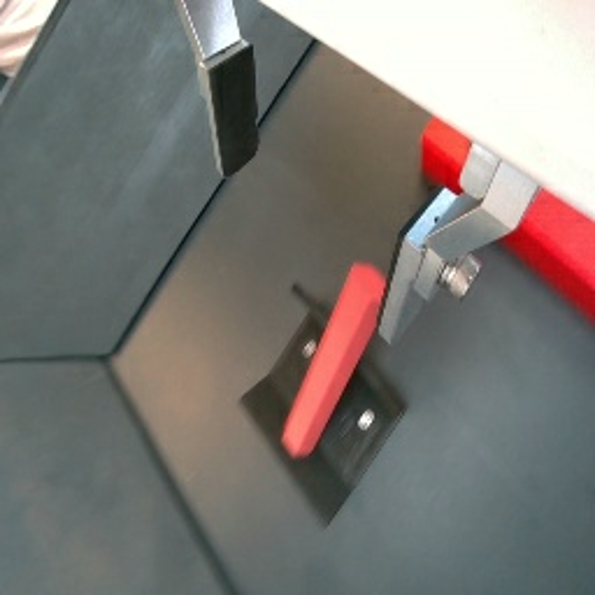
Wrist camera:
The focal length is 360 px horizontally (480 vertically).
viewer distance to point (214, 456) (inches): 15.7
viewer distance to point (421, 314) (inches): 13.7
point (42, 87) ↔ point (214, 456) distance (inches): 13.6
